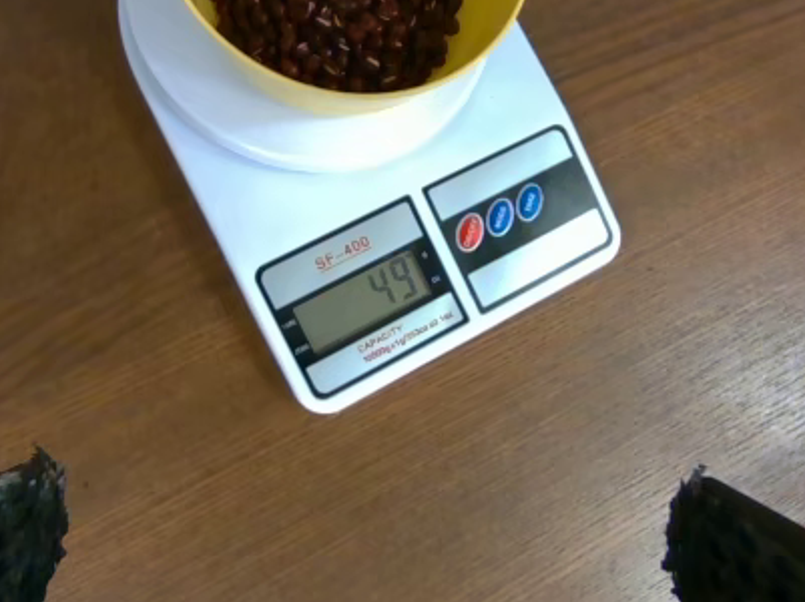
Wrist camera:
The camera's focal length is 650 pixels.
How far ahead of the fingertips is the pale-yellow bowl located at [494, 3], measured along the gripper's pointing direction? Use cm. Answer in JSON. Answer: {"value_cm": 17.1}
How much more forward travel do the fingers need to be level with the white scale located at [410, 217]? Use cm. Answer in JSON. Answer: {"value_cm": 17.0}
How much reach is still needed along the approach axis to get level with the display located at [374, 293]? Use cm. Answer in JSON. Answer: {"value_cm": 15.4}
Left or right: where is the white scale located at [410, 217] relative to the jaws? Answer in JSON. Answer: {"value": "right"}
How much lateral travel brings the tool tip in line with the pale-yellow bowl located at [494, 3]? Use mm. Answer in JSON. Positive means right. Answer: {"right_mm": 40}
